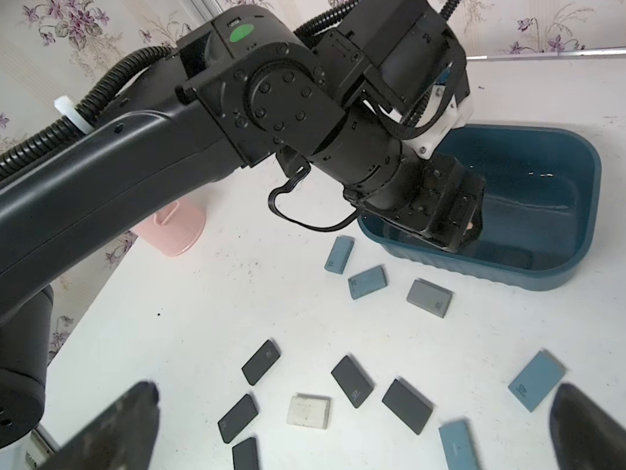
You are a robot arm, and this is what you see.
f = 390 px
Query: Down or up — which way should the gripper shift in the frame to retreat from the white eraser at pixel (309, 411)?
[A] up
[B] down
Result: A
Query: For moving the grey eraser at pixel (426, 296) to the white eraser at pixel (309, 411), state the direction in the image: up or down.
[A] down
[B] up
Result: A
Query: To get to the white eraser at pixel (309, 411) in this view, which way must the grey eraser at pixel (426, 296) slide, left or right?
[A] right
[B] left
Result: B
Query: If we drive the gripper forward 100 millimeters, do the fingertips go past the point where they'd be even with the grey eraser at pixel (426, 296)?
[A] Yes
[B] No
Result: B
